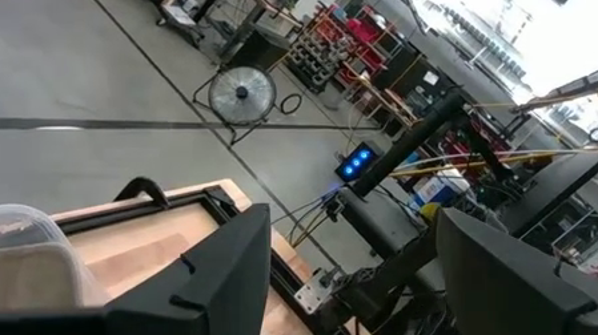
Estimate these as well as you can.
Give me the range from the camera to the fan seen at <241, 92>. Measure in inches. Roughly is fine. 109 inches
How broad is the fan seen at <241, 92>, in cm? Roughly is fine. 43 centimetres
